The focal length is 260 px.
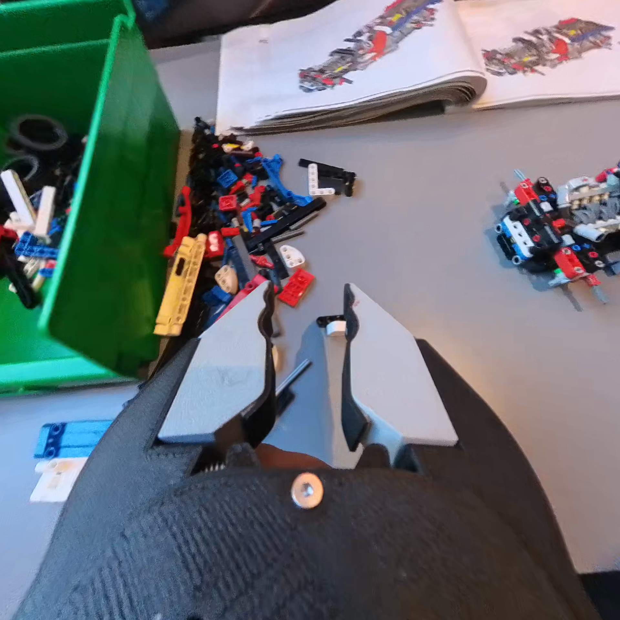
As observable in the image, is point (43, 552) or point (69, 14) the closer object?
point (43, 552)

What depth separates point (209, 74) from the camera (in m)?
0.328

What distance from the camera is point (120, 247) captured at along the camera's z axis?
0.171m

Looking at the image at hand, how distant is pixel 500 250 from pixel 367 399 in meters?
0.229

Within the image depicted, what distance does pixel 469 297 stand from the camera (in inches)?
8.44

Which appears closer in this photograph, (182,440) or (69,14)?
(182,440)

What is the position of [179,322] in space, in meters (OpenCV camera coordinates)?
(-0.101, 0.010, 0.201)

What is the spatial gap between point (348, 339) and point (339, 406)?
4.06 inches

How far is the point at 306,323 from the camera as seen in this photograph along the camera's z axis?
21.5 centimetres

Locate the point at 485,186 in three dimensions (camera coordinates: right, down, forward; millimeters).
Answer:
(168, -118, 249)

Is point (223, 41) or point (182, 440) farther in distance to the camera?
point (223, 41)

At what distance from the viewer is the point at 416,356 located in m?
0.086

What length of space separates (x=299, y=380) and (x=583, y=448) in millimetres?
198

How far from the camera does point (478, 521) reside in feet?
0.152

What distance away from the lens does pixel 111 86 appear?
17.3cm

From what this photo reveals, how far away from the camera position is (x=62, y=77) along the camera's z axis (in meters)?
0.246

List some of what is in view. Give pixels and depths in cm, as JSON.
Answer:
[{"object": "green bin", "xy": [110, 234], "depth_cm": 16.2}, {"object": "table", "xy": [436, 335], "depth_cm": 20.6}]

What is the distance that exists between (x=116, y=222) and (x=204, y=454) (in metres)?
0.172
